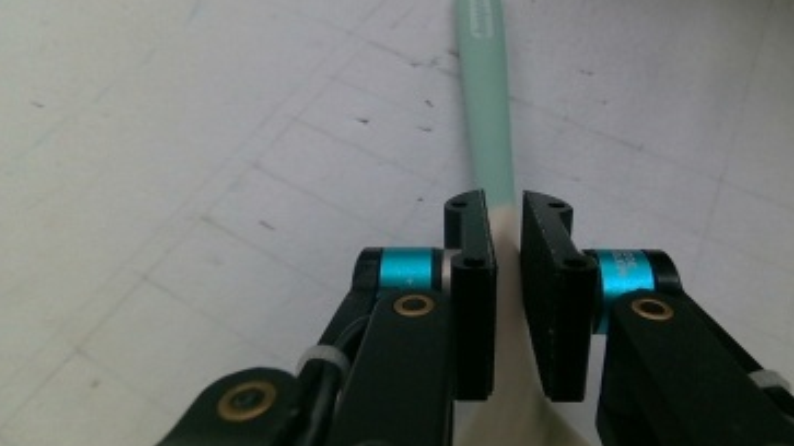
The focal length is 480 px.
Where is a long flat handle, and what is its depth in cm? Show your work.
Location: (486, 90)
Edges: (462, 91), (508, 87)
Span in pixels = √((508 − 462)² + (91 − 87)²) = 46 px
True span ≈ 1.4 cm
Depth = focal length × true span ÷ span in pixels = 480 × 1.4 ÷ 46 = 14.6 cm
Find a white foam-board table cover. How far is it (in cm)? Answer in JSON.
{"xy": [193, 145], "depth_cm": 13.8}
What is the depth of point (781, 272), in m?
0.121
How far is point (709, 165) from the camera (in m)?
0.139
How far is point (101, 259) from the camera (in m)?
0.119
